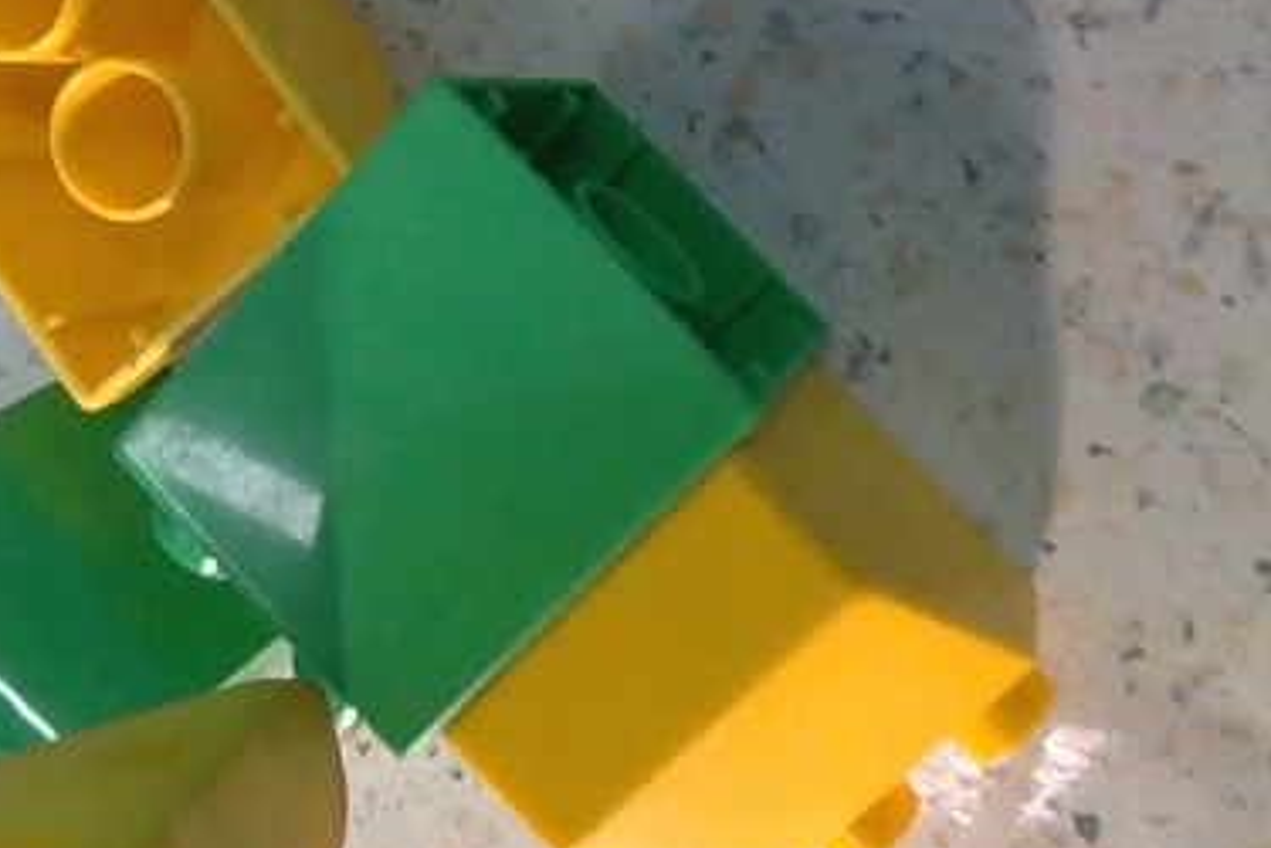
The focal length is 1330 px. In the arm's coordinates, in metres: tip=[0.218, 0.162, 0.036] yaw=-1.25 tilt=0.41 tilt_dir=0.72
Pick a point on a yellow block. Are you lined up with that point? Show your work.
Yellow block: at (723, 717)
Going straight down, the gripper lands at: (811, 746)
Gap right in the image ~ -0.005 m
Gap up in the image ~ 0.004 m
Image right, in the arm's axes = (cos(yaw), sin(yaw)) = (cos(-1.25), sin(-1.25)) = (0.315, -0.949)
Image up, in the arm's axes = (-sin(yaw), cos(yaw)) = (0.949, 0.315)
Move = gap right * image right + gap up * image up = -0.005 * (0.315, -0.949) + 0.004 * (0.949, 0.315) = (0.002, 0.006) m
Target = tip + move = (0.218, 0.162) + (0.002, 0.006) = (0.220, 0.168) m
Distance to move = sqrt(0.002**2 + 0.006**2) = 0.006 m
Lined up (within 0.02 m)? 0.006 < 0.02, so yes
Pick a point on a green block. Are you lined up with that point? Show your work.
Green block: at (520, 334)
Going straight down, the gripper lands at: (811, 746)
Gap right in the image ~ -0.018 m
Gap up in the image ~ 0.030 m
Image right, in the arm's axes = (cos(yaw), sin(yaw)) = (cos(-1.25), sin(-1.25)) = (0.315, -0.949)
Image up, in the arm's axes = (-sin(yaw), cos(yaw)) = (0.949, 0.315)
Move = gap right * image right + gap up * image up = -0.018 * (0.315, -0.949) + 0.030 * (0.949, 0.315) = (0.023, 0.027) m
Target = tip + move = (0.218, 0.162) + (0.023, 0.027) = (0.241, 0.189) m
Distance to move = sqrt(0.023**2 + 0.027**2) = 0.035 m
Lined up (within 0.02 m)? 0.035 >= 0.02, so no
